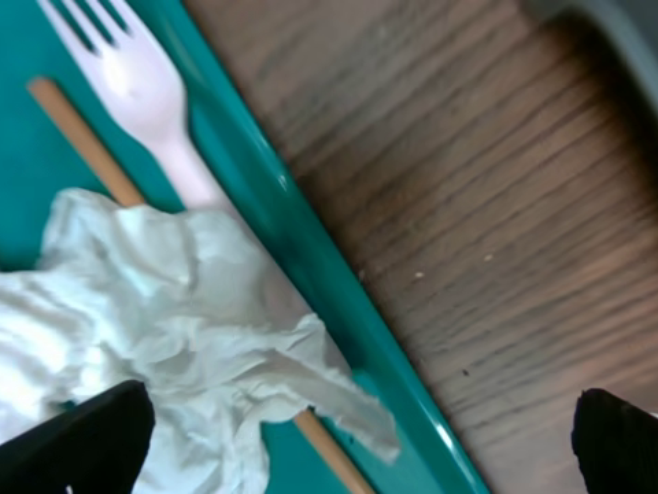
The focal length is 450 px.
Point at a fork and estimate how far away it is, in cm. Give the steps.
Location: (124, 62)
Edge pixels: (114, 119), (180, 76)
Size in the image = sqrt((180 - 114)**2 + (119 - 76)**2) = 79 px
Physical size ~ 2.5 cm
Distance = focal length * physical size / size in the image = 450 * 2.5 / 79 = 14.2 cm
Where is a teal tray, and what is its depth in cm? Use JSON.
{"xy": [4, 162], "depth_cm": 14.4}
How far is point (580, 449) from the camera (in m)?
0.09
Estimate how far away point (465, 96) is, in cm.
14.8
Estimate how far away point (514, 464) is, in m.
0.18
